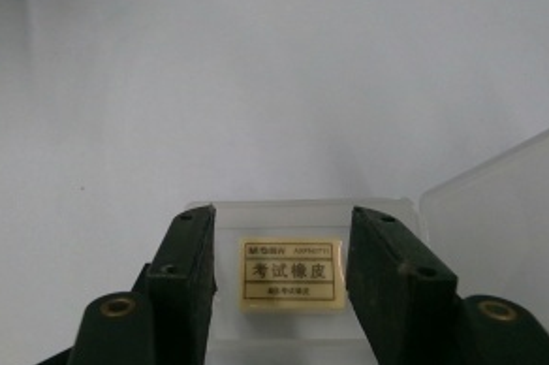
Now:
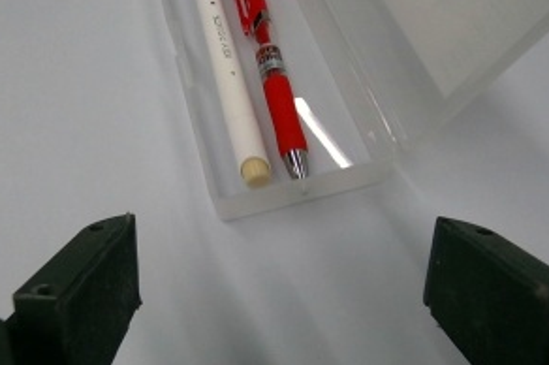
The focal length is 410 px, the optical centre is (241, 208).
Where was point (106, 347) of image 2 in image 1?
on the gripper
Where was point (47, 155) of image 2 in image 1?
out of view
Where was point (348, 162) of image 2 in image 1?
out of view
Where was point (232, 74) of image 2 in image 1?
out of view
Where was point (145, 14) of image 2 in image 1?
out of view
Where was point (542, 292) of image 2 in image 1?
on the gripper
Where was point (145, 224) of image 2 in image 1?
out of view
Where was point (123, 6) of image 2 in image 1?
out of view
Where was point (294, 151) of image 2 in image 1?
out of view
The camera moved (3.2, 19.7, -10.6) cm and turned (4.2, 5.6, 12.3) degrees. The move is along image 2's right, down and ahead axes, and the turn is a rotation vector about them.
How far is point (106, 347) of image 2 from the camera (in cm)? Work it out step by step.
In image 1: it moves with the camera, so can't triangulate
Depth by eye ≈ 7.9 cm
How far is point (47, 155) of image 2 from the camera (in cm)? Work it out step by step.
In image 1: out of view, so can't triangulate
Depth by eye ≈ 18.0 cm
